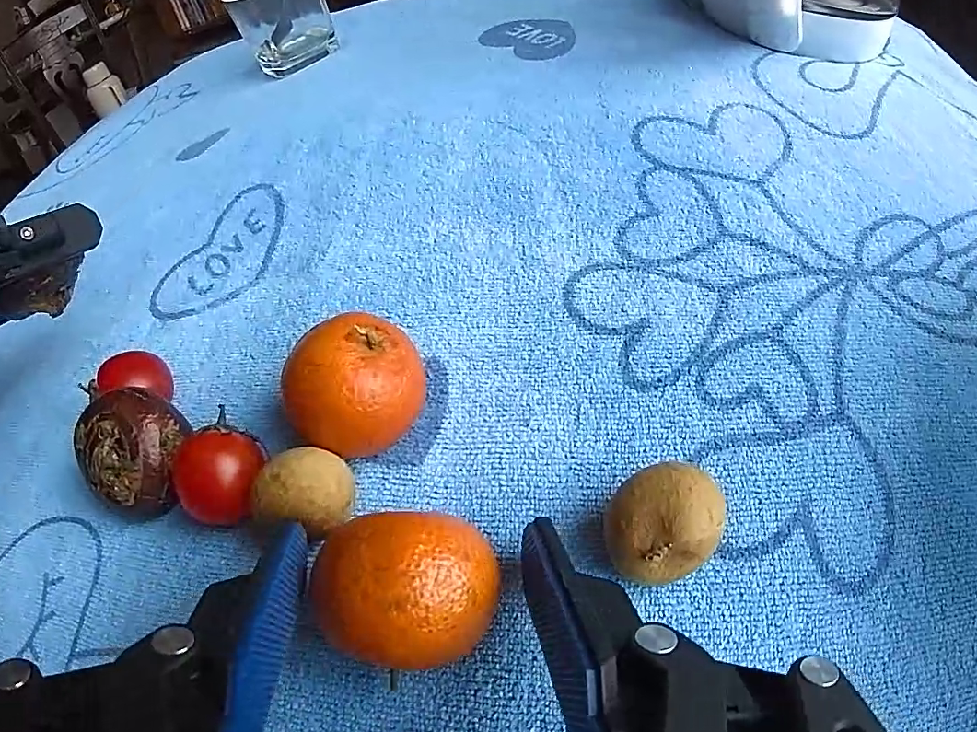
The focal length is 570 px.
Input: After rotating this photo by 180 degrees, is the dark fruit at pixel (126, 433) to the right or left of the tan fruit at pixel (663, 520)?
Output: Right.
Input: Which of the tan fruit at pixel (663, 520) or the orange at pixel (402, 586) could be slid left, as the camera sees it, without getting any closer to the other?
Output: The orange.
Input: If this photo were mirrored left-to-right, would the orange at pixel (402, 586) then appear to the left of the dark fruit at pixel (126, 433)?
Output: Yes.
